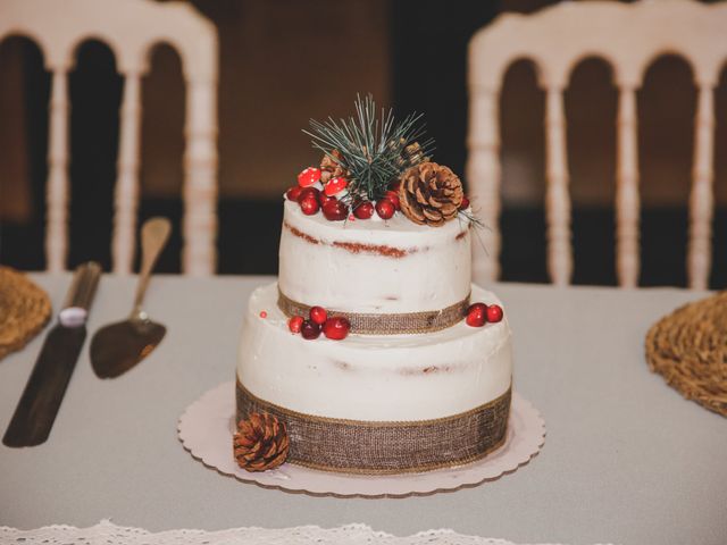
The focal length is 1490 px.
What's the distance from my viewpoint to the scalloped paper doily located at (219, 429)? approximately 116.3 cm
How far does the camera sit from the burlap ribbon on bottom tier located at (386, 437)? approximately 109.1 cm
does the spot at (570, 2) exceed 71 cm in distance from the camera yes
